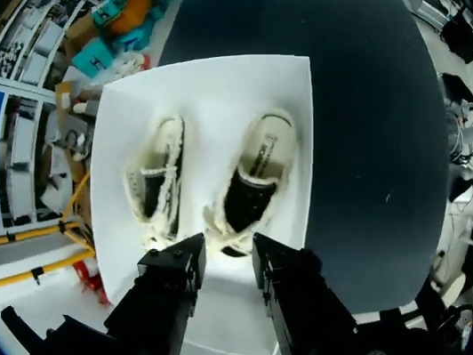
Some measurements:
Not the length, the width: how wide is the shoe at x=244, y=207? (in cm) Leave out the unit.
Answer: 7.0
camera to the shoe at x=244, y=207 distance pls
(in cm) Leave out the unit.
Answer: 24.1
